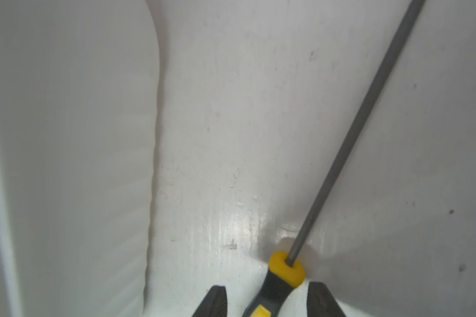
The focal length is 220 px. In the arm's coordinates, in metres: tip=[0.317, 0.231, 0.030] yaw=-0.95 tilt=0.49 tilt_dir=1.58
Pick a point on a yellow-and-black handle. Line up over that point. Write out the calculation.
Yellow-and-black handle: at (285, 277)
Spot straight below the gripper: (260, 266)
Offset right in the image ≈ 0.015 m
Offset up in the image ≈ 0.005 m, ignoring height (the point only appears below the landing spot because of the viewpoint)
Image right, in the arm's axes = (cos(yaw), sin(yaw)) = (cos(-0.95), sin(-0.95)) = (0.582, -0.813)
Image up, in the arm's axes = (-sin(yaw), cos(yaw)) = (0.813, 0.582)
Move = offset right · image right + offset up · image up = 0.015 · (0.582, -0.813) + 0.005 · (0.813, 0.582) = (0.013, -0.009) m
Goal = tip + move = (0.317, 0.231) + (0.013, -0.009) = (0.330, 0.222) m
Distance to move = √(0.013² + (-0.009)²) = 0.016 m
Lined up to begin with (within 0.02 m)? 0.016 < 0.02, so yes
